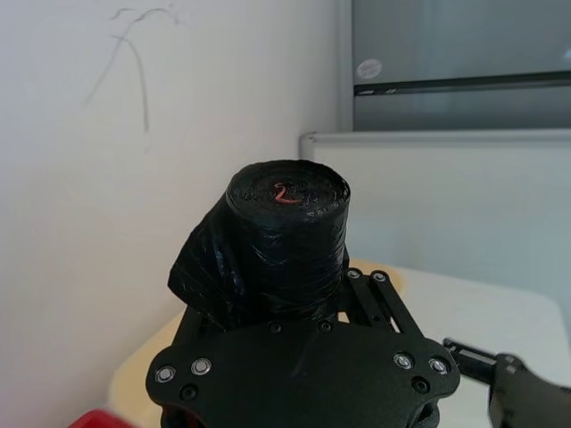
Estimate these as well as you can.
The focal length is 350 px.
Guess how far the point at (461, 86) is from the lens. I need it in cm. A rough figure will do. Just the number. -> 84
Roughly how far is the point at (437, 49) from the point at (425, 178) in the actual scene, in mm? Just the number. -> 384
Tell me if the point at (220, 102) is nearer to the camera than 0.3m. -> Nope
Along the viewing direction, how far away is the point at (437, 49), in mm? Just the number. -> 832
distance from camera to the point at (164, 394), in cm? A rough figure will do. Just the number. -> 10
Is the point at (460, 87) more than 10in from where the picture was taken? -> Yep
